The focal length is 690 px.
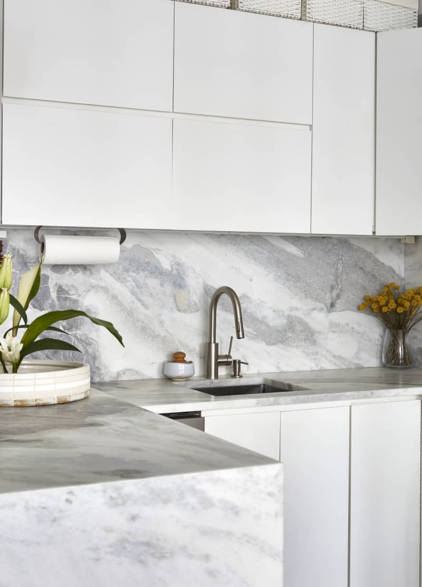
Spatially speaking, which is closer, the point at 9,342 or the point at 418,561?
the point at 9,342

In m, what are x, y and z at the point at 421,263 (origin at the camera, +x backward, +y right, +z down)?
(-3.37, 1.03, -0.14)

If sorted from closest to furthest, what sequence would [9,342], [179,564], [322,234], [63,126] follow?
[179,564], [9,342], [63,126], [322,234]

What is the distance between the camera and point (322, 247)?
10.8 feet

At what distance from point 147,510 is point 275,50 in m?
2.22

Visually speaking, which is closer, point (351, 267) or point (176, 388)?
point (176, 388)

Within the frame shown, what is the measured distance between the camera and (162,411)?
234 cm

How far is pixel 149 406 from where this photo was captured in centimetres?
232

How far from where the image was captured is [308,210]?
2812 millimetres

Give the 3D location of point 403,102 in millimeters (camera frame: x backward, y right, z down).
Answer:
(-2945, 820, -815)

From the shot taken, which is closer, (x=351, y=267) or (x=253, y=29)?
(x=253, y=29)

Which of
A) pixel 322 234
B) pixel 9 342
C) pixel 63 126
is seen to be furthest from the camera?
pixel 322 234

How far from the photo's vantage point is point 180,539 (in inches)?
38.3

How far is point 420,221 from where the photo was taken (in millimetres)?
2939

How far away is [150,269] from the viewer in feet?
9.57

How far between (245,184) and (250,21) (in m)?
0.64

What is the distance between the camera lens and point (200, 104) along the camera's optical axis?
2619mm

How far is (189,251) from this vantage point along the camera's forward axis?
2988 millimetres

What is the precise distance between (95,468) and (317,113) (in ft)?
7.11

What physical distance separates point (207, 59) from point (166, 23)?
7.7 inches

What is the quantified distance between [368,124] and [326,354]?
1079 millimetres

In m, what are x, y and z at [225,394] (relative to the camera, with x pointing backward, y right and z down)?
(-2.96, 0.06, 0.43)

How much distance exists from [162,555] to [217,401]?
1467 mm
